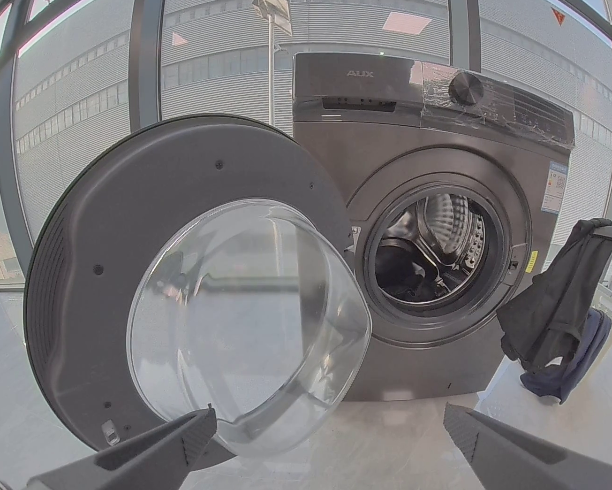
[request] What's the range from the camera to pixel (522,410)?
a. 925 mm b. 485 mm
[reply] b.
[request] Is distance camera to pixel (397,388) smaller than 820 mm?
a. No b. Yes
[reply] b.
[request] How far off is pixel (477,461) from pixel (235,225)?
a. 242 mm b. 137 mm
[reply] a.
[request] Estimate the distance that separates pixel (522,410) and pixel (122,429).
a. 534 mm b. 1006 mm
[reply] b.
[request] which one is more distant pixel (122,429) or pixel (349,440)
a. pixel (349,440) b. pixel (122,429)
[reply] a.
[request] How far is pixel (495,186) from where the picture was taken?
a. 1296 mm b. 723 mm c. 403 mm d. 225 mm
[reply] c.
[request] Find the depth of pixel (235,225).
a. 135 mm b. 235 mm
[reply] b.
